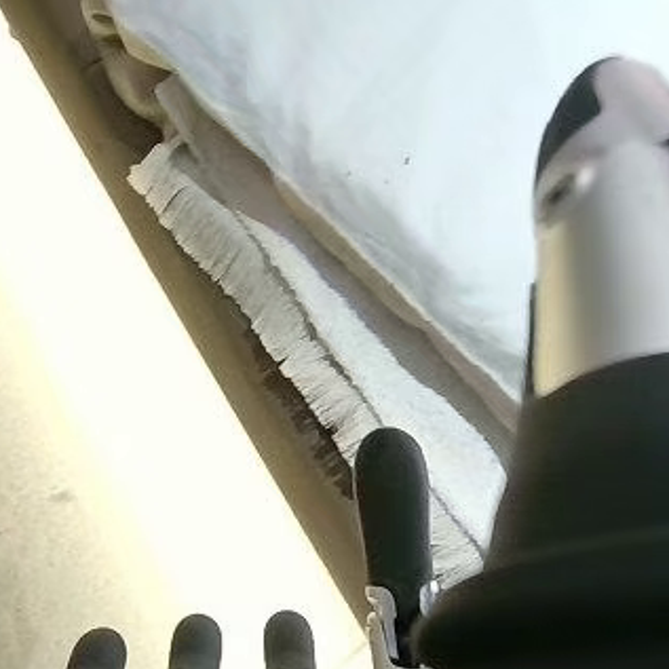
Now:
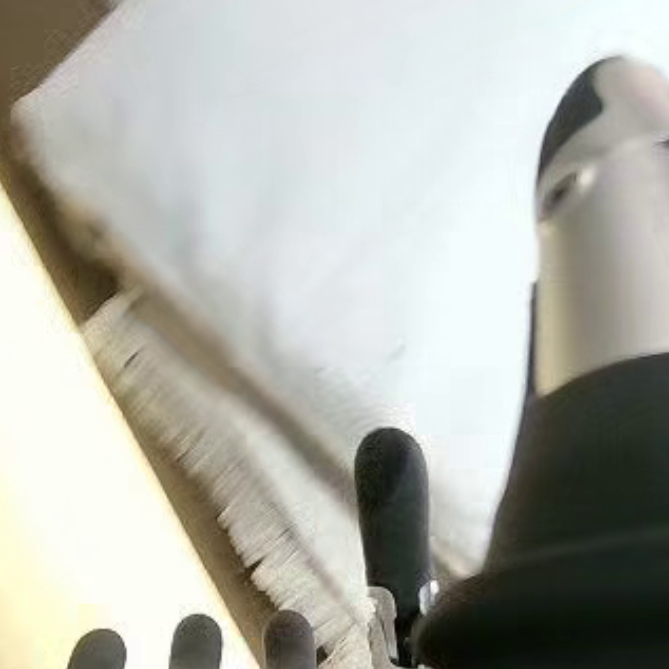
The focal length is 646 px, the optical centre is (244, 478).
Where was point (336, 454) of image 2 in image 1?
[356, 252]
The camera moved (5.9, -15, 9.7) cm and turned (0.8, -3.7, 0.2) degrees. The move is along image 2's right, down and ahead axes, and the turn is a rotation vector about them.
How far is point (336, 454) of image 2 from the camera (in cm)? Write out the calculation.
Same point in image 1: (356, 252)
Lens distortion: small
With the camera's turn undone = (356, 252) rotated by (-0.8, 3.7, -0.2) degrees = (398, 259)
Parallax in y = 259 - 454 = -195 px
Pixels from centre = 259 - 478 = -219 px
Depth = (focal length × move down - pixels from centre × move ahead) / parallax = (646 × (-15) - (-219) × 9.7) / (-195) = (-9690 - (-2124.3)) / (-195) = -7565.7 / (-195) = 38.8 cm
